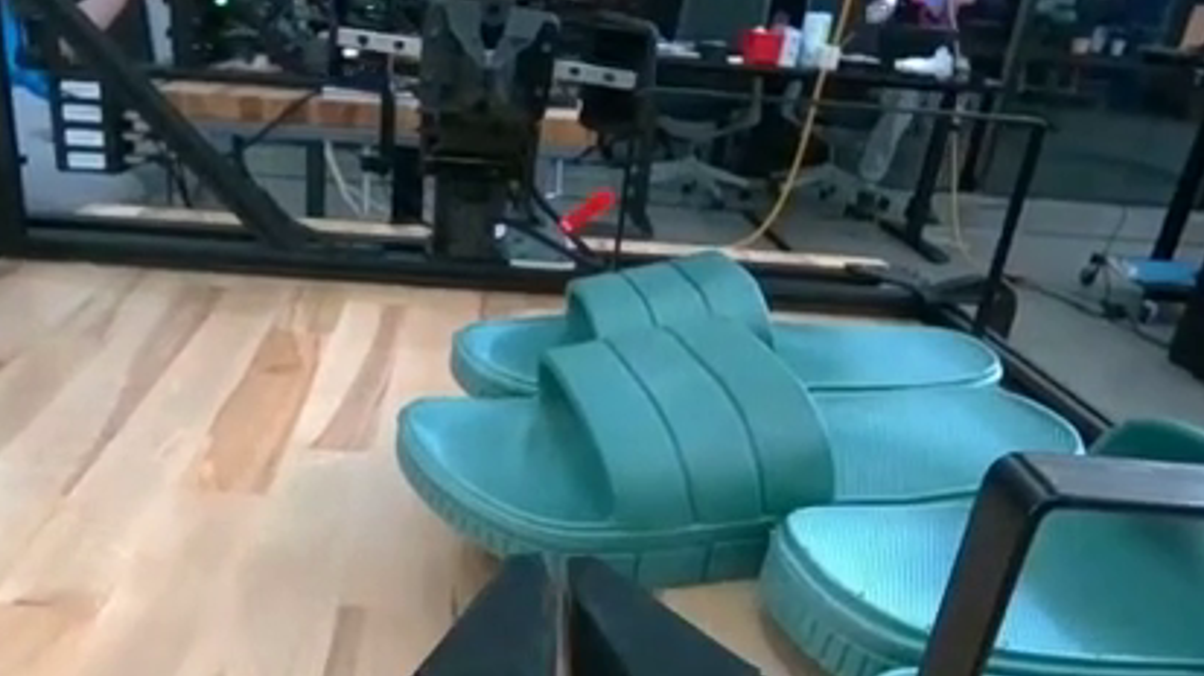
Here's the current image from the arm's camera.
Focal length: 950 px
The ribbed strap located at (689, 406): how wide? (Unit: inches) 3.3 inches or so.
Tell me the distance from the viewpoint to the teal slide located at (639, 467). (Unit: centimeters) Depth: 33.6 centimeters.
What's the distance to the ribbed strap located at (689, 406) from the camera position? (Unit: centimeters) About 34.9 centimeters.
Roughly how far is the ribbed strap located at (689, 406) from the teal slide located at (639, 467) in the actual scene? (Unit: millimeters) Straight line: 32 millimeters.
